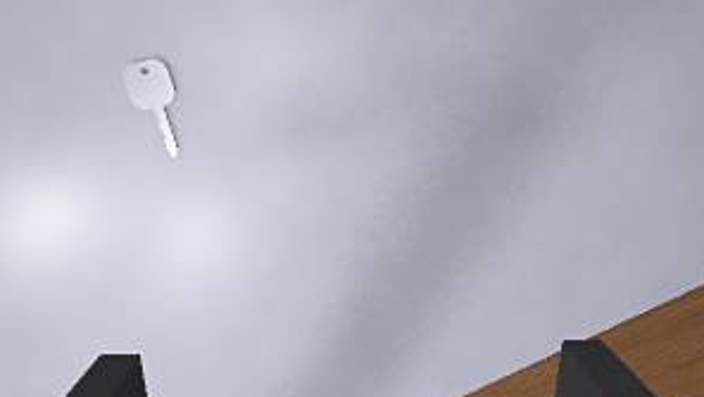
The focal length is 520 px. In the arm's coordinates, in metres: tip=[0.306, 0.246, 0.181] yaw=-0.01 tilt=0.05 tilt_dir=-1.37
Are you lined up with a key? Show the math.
Key: at (153, 93)
Where the gripper would land: (339, 148)
Gap right in the image ≈ -0.104 m
Gap up in the image ≈ 0.035 m
Image right, in the arm's axes = (cos(yaw), sin(yaw)) = (cos(-0.01), sin(-0.01)) = (1.000, -0.010)
Image up, in the arm's axes = (-sin(yaw), cos(yaw)) = (0.010, 1.000)
Move = gap right × image right + gap up × image up = -0.104 × (1.000, -0.010) + 0.035 × (0.010, 1.000) = (-0.104, 0.036) m
New position = tip + move = (0.306, 0.246) + (-0.104, 0.036) = (0.202, 0.282) m
Distance to move = √((-0.104)² + 0.036²) = 0.110 m
Lined up (within 0.02 m)? 0.110 ≥ 0.02, so no
